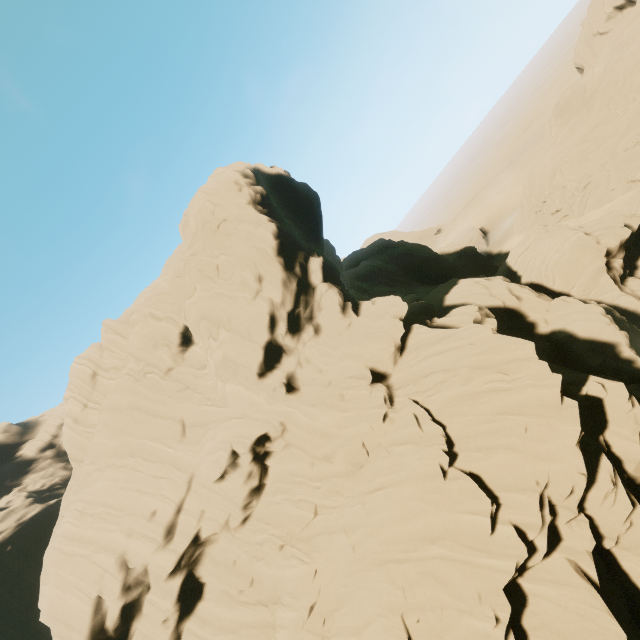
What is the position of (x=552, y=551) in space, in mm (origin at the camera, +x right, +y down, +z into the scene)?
(10070, 10026, 13859)

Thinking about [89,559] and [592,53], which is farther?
[592,53]

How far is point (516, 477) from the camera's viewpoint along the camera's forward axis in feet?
48.6

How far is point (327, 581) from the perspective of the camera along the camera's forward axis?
18781 millimetres

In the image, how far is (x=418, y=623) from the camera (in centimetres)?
1434

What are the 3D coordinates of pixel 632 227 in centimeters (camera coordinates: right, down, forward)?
(3333, -986, 3412)

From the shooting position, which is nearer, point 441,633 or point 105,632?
point 441,633

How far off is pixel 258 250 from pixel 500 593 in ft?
73.1

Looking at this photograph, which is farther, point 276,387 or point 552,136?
point 552,136

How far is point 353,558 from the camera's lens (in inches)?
691

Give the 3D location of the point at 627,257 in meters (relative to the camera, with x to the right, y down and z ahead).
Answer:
(34.26, -6.96, 35.66)

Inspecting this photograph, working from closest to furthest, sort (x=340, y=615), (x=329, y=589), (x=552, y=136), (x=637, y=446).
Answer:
(x=637, y=446) → (x=340, y=615) → (x=329, y=589) → (x=552, y=136)

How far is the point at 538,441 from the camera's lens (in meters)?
15.0

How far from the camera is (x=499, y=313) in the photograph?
27.4m

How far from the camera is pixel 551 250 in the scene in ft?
115

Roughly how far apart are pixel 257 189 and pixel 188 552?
91.5ft

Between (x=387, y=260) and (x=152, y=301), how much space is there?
3571 centimetres

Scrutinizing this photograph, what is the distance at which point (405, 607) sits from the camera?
14.7 metres

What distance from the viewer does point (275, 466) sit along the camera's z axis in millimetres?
23312

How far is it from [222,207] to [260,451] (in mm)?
18857

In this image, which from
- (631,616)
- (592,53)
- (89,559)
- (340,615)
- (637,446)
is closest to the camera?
(631,616)

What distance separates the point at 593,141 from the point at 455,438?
196ft

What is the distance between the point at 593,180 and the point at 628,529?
57357 mm
